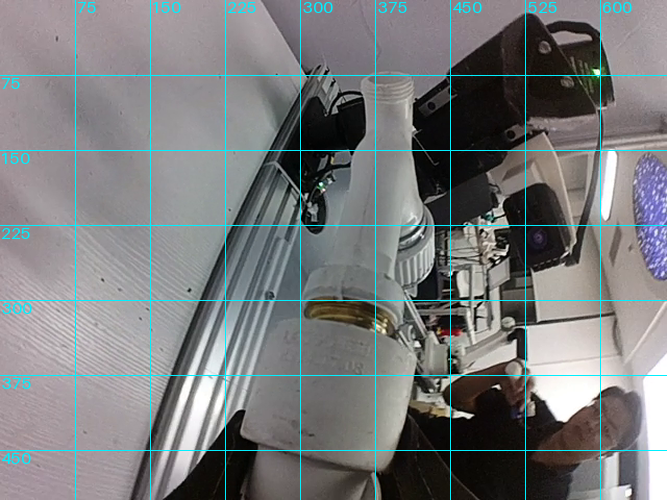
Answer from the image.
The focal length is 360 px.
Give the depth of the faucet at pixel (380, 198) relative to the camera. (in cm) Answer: 10 centimetres.
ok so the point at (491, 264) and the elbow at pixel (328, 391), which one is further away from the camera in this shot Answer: The point at (491, 264).
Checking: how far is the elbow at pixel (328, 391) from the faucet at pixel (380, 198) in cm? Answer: 6 centimetres.
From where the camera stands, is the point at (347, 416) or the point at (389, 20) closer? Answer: The point at (347, 416).
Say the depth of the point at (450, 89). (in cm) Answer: 21 centimetres.
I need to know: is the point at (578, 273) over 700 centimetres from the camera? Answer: No.
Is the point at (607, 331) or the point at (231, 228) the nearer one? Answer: The point at (231, 228).
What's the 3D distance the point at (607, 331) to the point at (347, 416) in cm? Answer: 560 centimetres.
